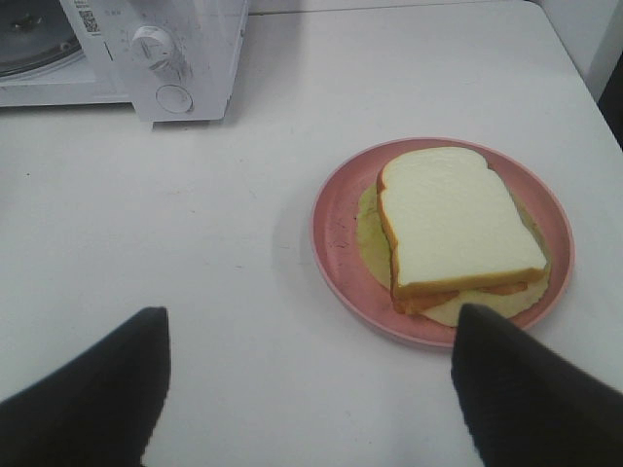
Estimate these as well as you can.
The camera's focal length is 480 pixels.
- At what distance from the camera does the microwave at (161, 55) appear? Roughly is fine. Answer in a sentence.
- The microwave has a depth from the camera of 445 mm.
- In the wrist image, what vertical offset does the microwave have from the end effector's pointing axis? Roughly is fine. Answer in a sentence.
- From the hand camera's perspective, the microwave is offset from the gripper centerline by 48 mm up.
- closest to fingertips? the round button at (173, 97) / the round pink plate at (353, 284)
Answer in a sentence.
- Between the round button at (173, 97) and the round pink plate, my fingertips are closest to the round pink plate.
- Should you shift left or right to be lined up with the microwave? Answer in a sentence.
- The microwave is positioned to the gripper's left.
